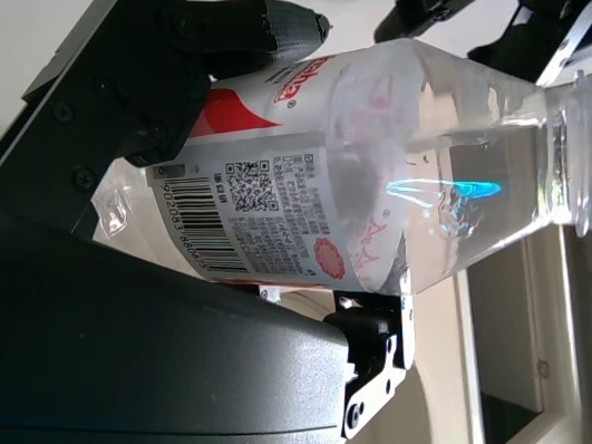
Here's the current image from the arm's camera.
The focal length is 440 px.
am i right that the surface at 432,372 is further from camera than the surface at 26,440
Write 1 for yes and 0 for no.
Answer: 1
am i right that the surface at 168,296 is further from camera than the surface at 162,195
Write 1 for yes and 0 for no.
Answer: 0
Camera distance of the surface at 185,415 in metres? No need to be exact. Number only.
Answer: 0.06
